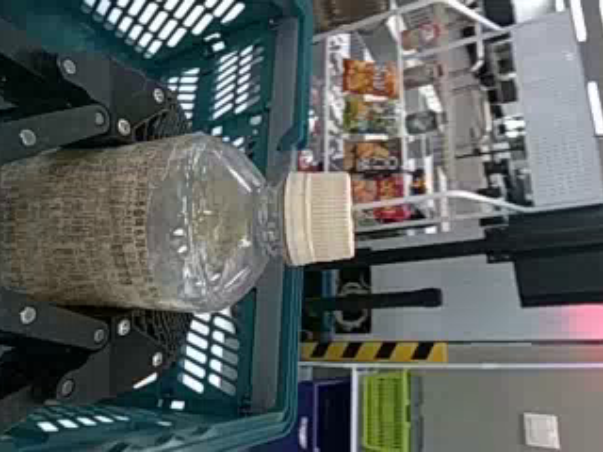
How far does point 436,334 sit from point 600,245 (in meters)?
1.04

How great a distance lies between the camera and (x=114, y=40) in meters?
0.52

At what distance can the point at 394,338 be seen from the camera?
2068 mm

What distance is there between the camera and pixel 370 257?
1392 mm

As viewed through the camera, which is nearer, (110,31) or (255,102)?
(255,102)

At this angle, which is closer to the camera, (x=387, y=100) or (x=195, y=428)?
(x=195, y=428)

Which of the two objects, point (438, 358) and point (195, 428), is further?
point (438, 358)

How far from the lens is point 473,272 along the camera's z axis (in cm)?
193.5

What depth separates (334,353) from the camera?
2160 millimetres

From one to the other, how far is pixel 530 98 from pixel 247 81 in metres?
1.21

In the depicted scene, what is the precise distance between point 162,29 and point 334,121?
1102mm

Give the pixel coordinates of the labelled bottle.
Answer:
(114, 221)

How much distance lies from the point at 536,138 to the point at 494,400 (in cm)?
115.5

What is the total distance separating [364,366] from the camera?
1762mm

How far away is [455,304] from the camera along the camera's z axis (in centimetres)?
194.4

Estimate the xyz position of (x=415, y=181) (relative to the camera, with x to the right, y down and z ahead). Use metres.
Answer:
(0.360, -0.139, 1.261)

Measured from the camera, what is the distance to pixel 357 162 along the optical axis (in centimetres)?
150.9

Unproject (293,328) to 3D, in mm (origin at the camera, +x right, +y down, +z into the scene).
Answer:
(-6, 89, 358)
